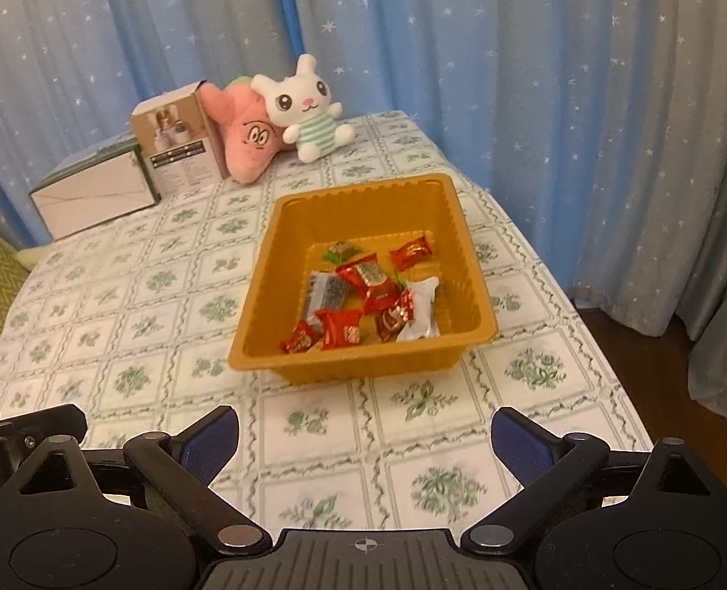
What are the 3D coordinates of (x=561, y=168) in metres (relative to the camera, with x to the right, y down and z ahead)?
(0.505, -0.328, 0.990)

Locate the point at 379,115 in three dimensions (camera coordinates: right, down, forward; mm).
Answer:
(36, -396, 890)

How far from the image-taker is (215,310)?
19.39 inches

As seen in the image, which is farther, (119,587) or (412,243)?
(412,243)

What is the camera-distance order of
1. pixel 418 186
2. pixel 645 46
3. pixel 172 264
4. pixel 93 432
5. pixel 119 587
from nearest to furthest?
pixel 119 587
pixel 93 432
pixel 418 186
pixel 172 264
pixel 645 46

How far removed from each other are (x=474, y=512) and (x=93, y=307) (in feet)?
1.863

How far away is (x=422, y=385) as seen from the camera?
36.8 cm

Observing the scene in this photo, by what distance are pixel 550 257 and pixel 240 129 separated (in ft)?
3.035

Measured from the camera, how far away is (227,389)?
40.1 centimetres

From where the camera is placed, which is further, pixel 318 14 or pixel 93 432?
pixel 318 14

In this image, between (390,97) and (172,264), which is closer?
(172,264)

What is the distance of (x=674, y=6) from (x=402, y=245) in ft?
3.013

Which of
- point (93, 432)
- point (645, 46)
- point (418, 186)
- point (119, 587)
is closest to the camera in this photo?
point (119, 587)

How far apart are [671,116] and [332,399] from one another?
1.058 meters

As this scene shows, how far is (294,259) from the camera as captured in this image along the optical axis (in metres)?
0.504

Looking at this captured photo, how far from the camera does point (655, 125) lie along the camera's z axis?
2.810 feet

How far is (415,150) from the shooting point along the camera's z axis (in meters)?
0.707

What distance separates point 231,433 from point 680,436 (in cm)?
133.6

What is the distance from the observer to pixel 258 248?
22.53 inches

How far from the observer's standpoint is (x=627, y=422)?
297 mm

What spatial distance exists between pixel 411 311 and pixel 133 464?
329 millimetres

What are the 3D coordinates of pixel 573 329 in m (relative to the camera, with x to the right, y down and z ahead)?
(0.203, 0.032, 0.380)

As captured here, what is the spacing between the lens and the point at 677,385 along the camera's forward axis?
1079mm
